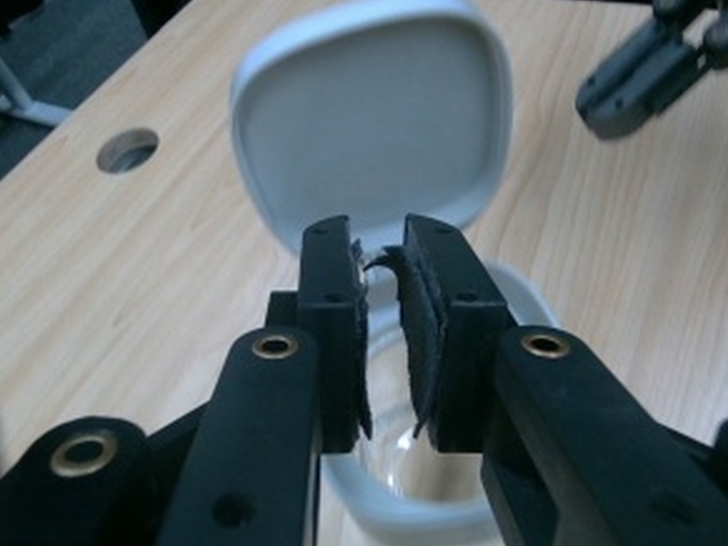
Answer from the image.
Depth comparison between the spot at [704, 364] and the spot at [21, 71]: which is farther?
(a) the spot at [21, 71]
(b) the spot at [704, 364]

a

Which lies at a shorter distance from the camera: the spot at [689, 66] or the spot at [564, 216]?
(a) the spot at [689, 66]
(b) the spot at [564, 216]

a

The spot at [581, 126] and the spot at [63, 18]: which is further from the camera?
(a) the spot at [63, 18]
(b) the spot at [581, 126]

a

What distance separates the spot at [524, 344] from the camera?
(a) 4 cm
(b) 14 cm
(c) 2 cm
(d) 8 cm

d

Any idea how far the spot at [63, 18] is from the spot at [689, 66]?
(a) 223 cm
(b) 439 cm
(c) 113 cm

a

